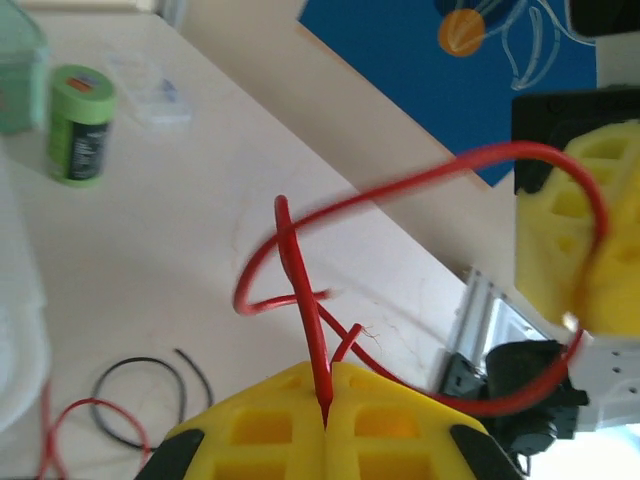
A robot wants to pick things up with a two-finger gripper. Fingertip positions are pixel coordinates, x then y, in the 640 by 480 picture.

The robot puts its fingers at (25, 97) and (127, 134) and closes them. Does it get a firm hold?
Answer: Yes

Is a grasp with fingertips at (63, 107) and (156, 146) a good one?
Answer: No

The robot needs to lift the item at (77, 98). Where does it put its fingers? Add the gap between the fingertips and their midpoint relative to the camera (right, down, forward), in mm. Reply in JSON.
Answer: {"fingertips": [[32, 100], [125, 121]], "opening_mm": 72, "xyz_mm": [-216, -115, 352]}

